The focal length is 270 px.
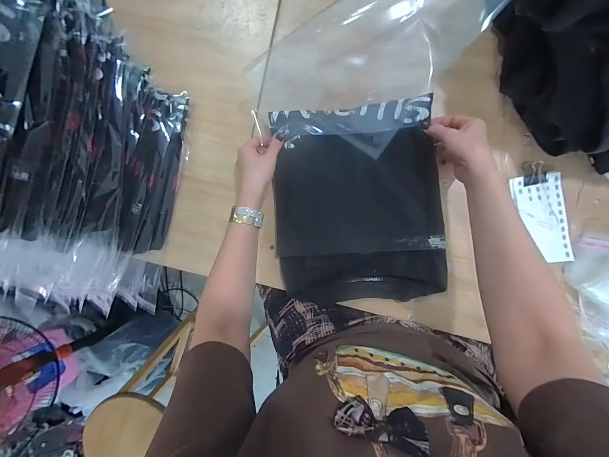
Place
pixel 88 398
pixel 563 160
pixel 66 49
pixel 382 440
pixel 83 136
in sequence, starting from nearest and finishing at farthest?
pixel 382 440 → pixel 66 49 → pixel 83 136 → pixel 563 160 → pixel 88 398

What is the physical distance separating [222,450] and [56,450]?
1.784 meters

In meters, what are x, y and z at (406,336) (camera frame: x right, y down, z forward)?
(0.158, 0.167, 0.412)

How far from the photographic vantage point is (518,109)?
1.380 ft

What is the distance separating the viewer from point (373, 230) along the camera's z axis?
44.7cm

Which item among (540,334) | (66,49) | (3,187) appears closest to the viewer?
(540,334)

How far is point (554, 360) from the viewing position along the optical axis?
249 millimetres

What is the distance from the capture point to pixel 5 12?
9.93 inches

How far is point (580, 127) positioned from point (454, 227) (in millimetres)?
195

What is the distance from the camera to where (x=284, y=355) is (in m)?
0.465

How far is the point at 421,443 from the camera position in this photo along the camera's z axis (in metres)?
0.210

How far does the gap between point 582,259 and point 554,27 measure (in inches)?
13.70

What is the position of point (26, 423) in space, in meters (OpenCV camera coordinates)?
(-1.274, 0.895, 1.217)

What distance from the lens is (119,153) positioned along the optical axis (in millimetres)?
414

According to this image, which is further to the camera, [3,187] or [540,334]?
[3,187]

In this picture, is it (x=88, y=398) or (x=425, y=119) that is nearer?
(x=425, y=119)

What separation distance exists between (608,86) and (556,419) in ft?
1.171

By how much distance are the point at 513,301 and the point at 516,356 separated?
0.185 feet

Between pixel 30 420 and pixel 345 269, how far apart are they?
1.766 m

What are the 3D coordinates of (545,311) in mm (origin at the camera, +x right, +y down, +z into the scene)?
(244, 84, 270)

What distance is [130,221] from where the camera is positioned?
0.468 m

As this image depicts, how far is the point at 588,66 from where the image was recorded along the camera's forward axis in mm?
317

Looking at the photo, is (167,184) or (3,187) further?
(167,184)
